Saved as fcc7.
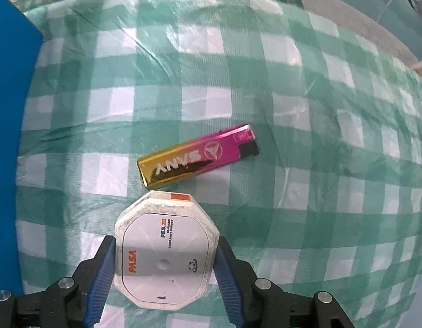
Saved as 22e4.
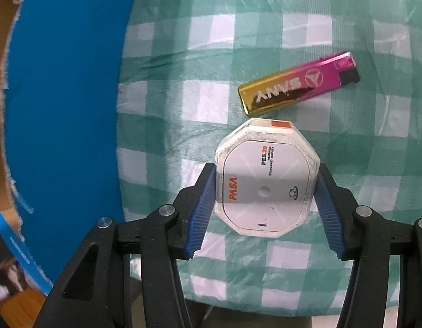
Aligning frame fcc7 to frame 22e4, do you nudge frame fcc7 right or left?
right

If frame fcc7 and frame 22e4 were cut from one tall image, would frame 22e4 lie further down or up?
down

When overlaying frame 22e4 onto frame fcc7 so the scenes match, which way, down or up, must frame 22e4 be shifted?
down

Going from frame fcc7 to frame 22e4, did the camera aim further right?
no

